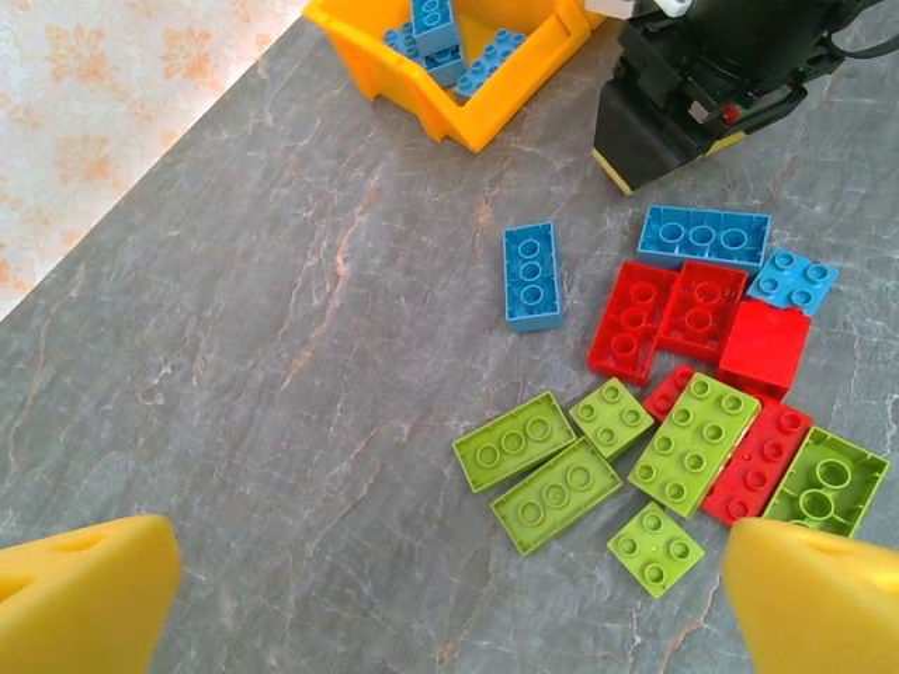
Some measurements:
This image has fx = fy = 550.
**A guess about which side of the blue lego at pixel 791,280 the long lime brick at pixel 528,434 is on turned out correct. Which side was guessed, right or left?**
left

**Reading the scene right to left like a line of text, which comes first, the long lime brick at pixel 528,434 or the blue lego at pixel 791,280?**
the blue lego

